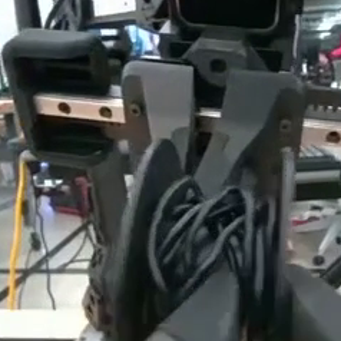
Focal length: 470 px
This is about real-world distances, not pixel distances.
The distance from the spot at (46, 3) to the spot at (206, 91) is 86.5 centimeters.
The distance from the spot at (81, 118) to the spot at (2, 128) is 317.1 centimeters.
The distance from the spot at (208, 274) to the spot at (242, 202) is 2.3 centimeters.
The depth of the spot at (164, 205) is 12.2 centimeters.
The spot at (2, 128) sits 319.6 centimeters from the camera.
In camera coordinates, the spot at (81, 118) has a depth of 21.4 centimeters.
